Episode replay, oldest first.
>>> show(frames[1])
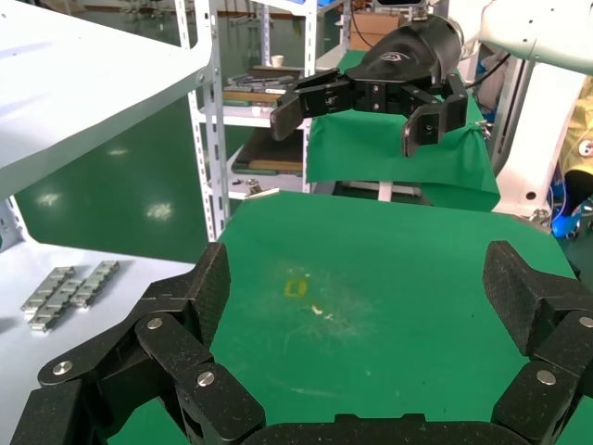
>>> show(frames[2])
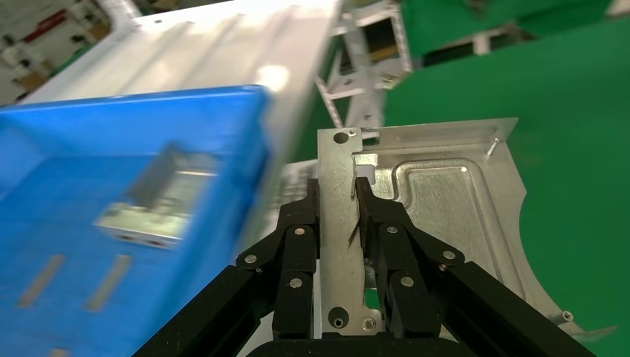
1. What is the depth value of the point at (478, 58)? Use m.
About 0.732 m
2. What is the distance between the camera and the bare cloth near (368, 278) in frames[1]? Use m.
About 0.606 m
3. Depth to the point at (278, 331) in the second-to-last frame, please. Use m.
About 0.519 m
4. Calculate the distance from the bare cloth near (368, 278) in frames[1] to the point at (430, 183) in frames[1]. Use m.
About 0.878 m
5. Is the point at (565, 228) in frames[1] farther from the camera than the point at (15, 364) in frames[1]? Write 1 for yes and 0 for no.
1
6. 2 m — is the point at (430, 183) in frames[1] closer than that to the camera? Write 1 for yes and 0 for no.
1
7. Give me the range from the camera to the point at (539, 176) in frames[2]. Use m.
About 0.481 m
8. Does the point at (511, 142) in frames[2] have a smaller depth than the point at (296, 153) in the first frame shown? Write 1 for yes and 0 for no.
1
